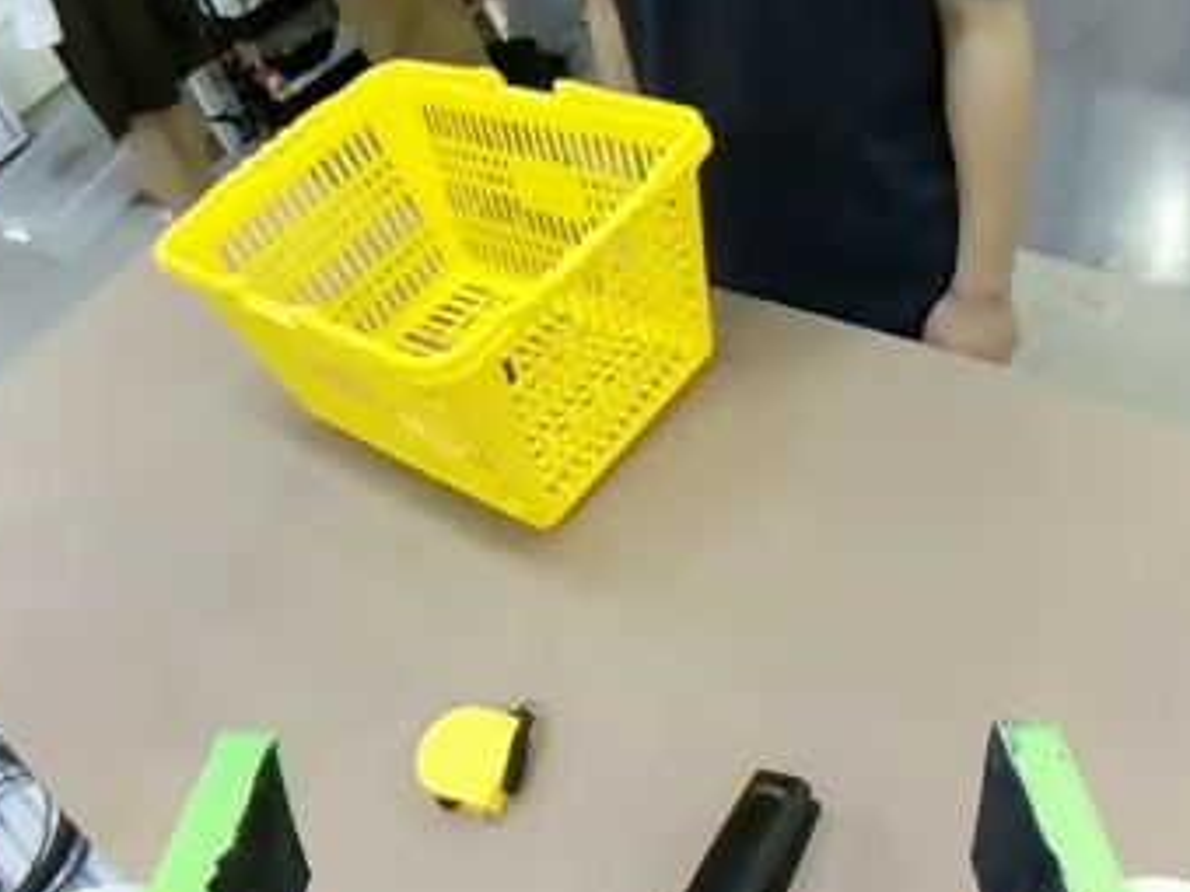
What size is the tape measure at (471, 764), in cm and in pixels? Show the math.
True size ≈ 6.2 cm
Edge pixels: (463, 810), (481, 707)
Apparent size = √((481 − 463)² + (810 − 707)²) = 105 px
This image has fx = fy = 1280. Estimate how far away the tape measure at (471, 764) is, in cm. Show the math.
Depth = focal length × true size ÷ apparent size = 1280 × 6.2 ÷ 105 = 75.6 cm
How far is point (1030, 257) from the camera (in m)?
2.151
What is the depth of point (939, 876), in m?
0.590
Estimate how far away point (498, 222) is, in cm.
101.5
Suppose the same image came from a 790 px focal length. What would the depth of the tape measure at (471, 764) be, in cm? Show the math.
Depth = focal length × true size ÷ apparent size = 790 × 6.2 ÷ 105 = 46.6 cm
